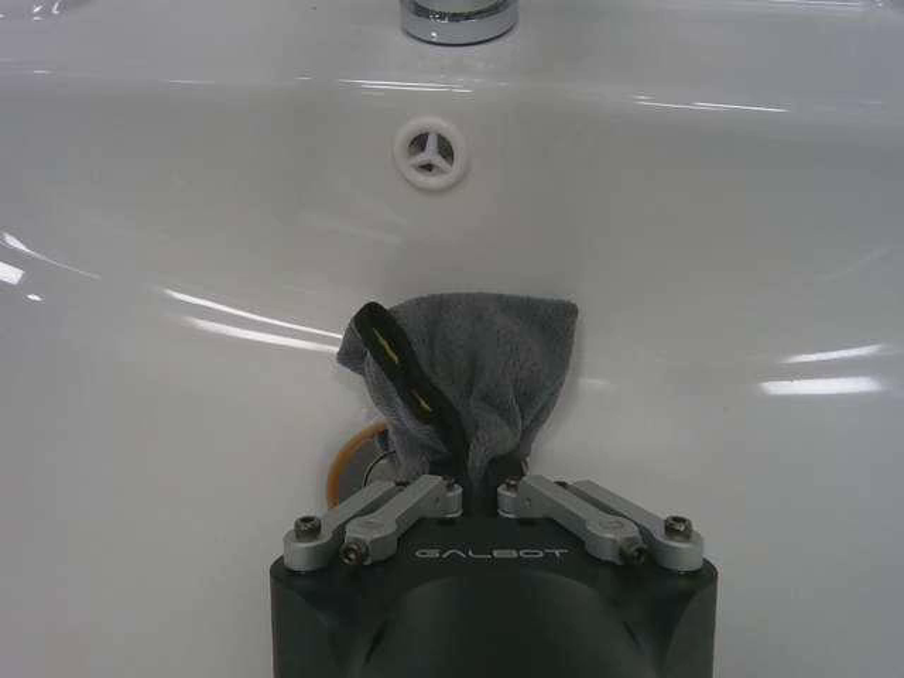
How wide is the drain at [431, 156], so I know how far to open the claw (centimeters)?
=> 2.8 cm
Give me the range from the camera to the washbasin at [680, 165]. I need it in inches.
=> 7.8 in
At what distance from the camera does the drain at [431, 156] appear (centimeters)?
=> 21.3 cm
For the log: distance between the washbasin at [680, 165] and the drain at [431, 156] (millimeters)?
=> 92 mm
